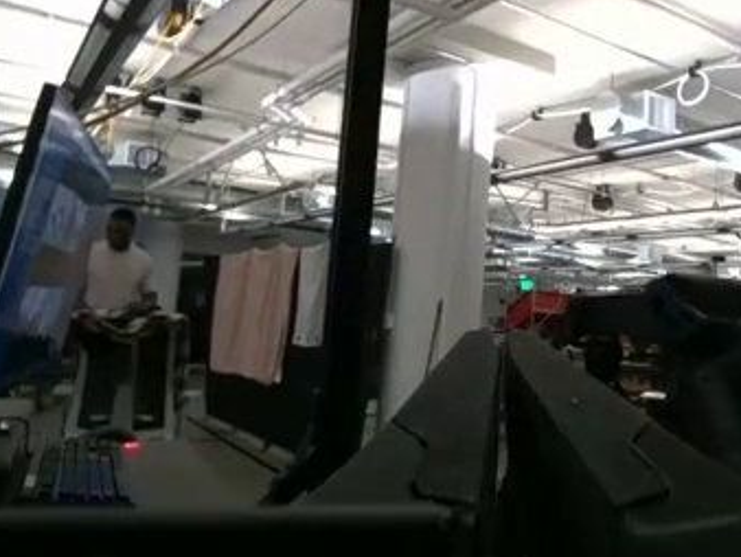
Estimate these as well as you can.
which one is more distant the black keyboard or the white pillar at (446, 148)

white pillar

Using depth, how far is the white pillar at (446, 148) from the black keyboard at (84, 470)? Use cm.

357.8

